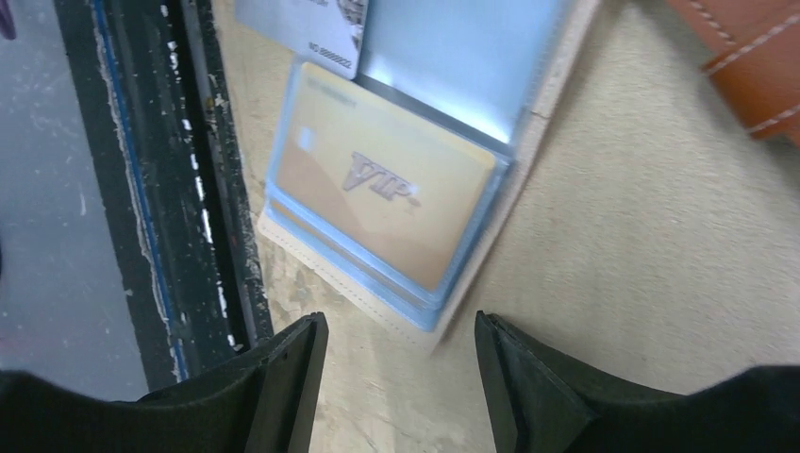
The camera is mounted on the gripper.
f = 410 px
Laying a cloth over one half of the frame, right or left, which half leaves the brown wallet at pixel column 748, row 28 covered? -> Right
Looking from the camera, should the label 'the light grey credit card at pixel column 315, row 27 is on the right of the brown wallet at pixel column 748, row 28' be rejected? -> Yes
